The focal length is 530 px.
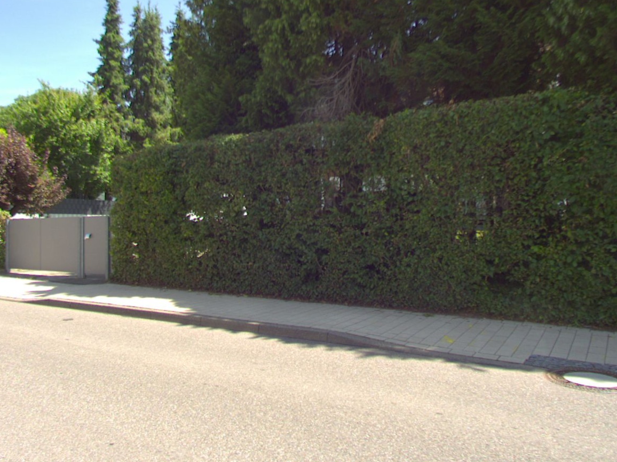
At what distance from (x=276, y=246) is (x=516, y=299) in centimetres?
368

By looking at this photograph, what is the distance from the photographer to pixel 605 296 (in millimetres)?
6522

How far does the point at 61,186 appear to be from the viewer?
17379mm

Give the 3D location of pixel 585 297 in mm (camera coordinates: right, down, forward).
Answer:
(3261, 761, 6584)

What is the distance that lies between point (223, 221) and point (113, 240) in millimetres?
3365

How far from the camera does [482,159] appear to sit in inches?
276

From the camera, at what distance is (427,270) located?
7.45 metres

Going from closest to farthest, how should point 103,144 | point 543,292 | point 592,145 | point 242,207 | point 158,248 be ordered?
point 592,145, point 543,292, point 242,207, point 158,248, point 103,144

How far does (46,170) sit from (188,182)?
32.4 feet

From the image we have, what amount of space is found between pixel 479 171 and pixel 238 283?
178 inches

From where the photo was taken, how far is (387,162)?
25.3ft

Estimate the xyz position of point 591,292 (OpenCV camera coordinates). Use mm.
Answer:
(3346, 707, 6610)

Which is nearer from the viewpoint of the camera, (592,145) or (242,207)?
(592,145)

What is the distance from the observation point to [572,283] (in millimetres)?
6645

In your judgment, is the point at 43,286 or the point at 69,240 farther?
the point at 69,240

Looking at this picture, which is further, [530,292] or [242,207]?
[242,207]

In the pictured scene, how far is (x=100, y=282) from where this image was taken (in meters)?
12.4

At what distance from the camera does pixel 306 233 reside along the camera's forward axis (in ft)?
28.6

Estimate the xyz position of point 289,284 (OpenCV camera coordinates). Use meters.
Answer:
(-0.34, 0.85, 8.84)

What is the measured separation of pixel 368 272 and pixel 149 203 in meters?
4.76

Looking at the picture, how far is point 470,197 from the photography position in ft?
23.2

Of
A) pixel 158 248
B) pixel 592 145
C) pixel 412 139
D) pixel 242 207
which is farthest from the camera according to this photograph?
pixel 158 248

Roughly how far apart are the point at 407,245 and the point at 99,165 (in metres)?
16.5
